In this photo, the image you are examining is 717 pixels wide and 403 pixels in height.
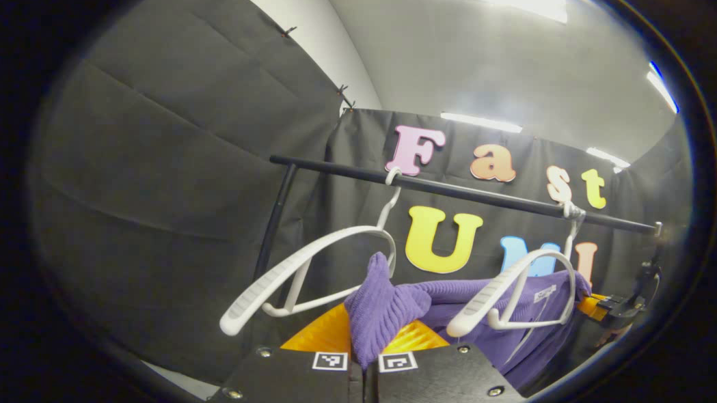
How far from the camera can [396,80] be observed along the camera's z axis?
2205 mm

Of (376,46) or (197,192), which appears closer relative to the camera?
(197,192)

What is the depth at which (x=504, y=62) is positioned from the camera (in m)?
1.296

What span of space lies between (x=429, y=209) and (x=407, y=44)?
6.054 feet

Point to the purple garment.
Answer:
(392, 307)

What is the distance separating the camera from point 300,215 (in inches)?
38.71

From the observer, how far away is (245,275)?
2.456 ft

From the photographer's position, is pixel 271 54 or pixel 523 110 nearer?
pixel 271 54

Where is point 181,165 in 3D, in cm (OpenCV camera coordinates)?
(-52.7, -11.0, 48.2)

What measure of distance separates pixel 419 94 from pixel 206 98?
8.285 feet

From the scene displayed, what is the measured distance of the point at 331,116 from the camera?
3.871 ft

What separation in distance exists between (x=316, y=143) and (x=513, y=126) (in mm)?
2710

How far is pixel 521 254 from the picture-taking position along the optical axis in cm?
71.0

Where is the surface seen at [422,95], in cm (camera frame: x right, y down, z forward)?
(80.7, -150.9, 236.4)

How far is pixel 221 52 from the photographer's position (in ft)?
1.568

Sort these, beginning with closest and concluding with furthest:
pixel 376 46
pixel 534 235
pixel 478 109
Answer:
pixel 534 235 → pixel 376 46 → pixel 478 109

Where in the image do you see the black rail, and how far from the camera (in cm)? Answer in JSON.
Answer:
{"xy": [454, 191], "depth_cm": 26.1}

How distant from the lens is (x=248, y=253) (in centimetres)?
76.5

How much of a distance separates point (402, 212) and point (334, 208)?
0.309m
